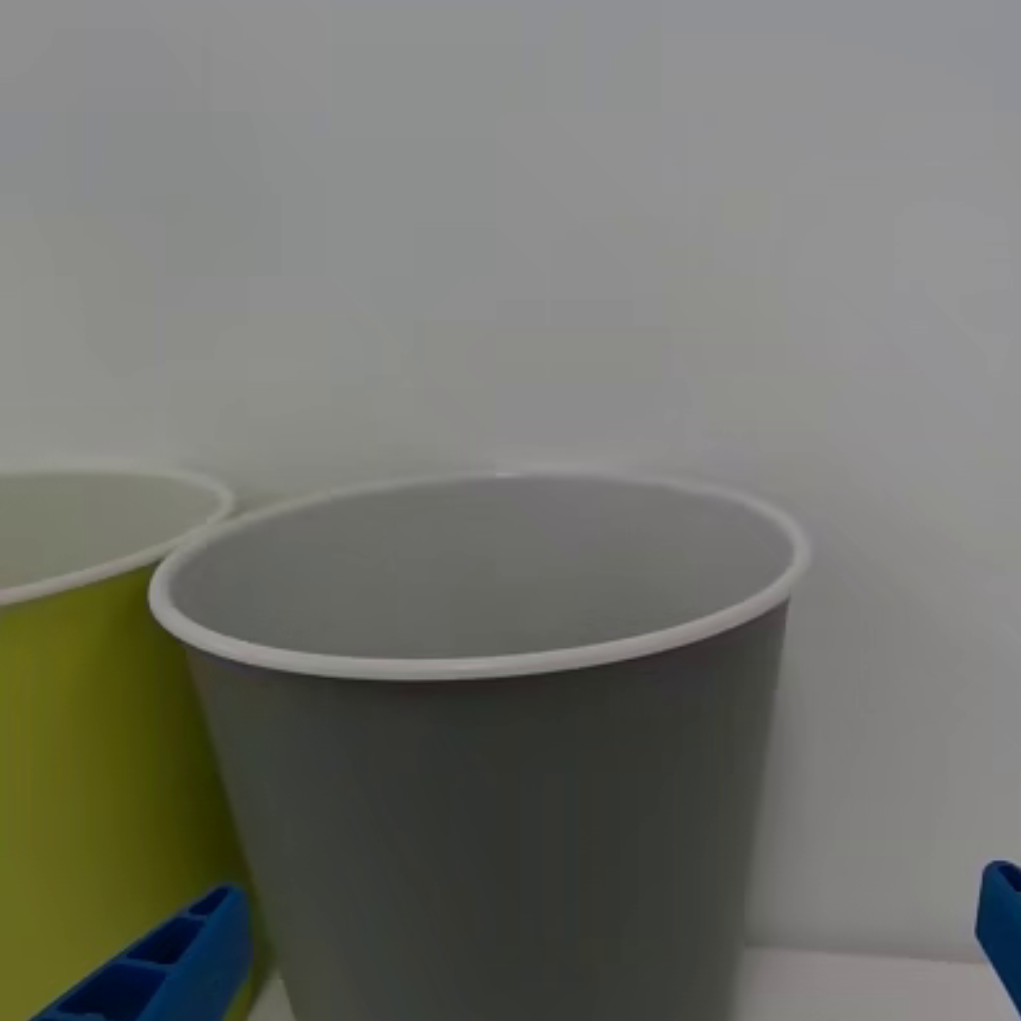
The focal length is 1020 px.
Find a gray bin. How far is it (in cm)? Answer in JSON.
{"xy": [520, 893], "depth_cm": 27.8}
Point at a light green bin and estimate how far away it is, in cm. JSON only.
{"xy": [78, 789], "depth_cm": 33.6}
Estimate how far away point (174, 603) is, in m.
0.296
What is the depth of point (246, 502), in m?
0.459
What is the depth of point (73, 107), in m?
0.412
